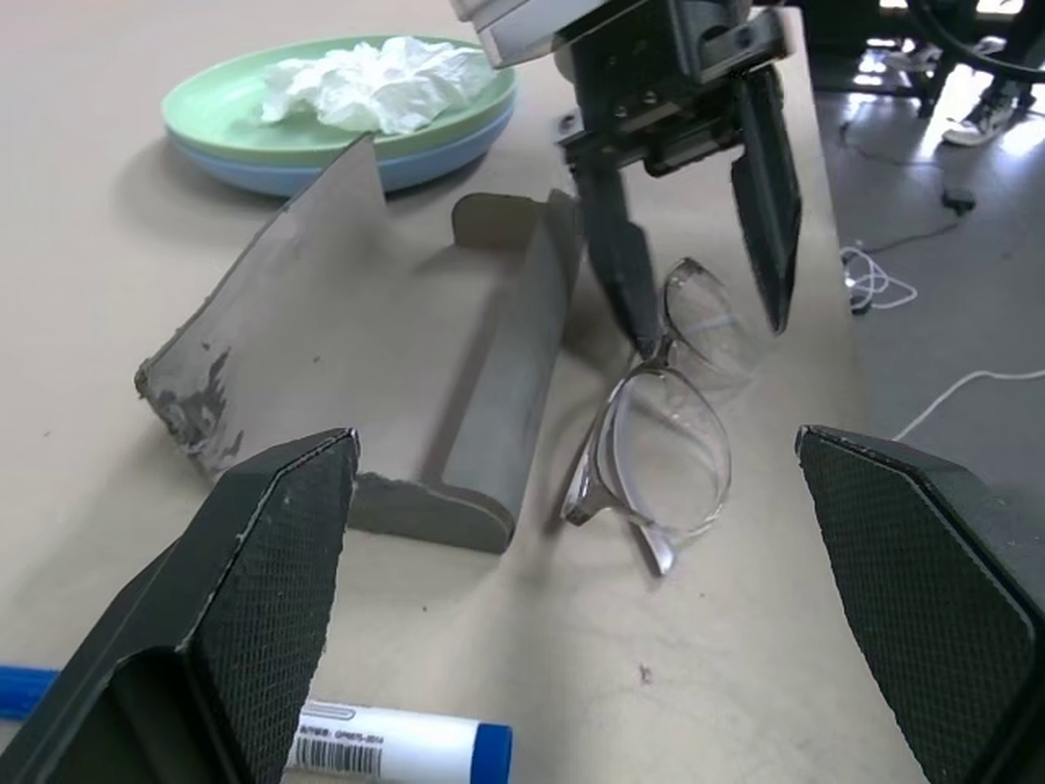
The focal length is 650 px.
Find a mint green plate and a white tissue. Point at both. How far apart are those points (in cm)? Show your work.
Mint green plate: pixel (213, 110), depth ≈ 31.6 cm
White tissue: pixel (394, 89), depth ≈ 28.8 cm
Difference across the image ≈ 9.7 cm
Depth difference = 31.6 - 28.8 = 2.8 cm
Total distance = √(difference across the image² + depth difference²) = √(9.7² + 2.8²) = 10.1 cm
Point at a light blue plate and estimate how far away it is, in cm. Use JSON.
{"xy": [412, 170], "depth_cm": 26.6}
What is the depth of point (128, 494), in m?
0.17
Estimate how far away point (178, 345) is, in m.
0.14
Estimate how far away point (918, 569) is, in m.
0.07
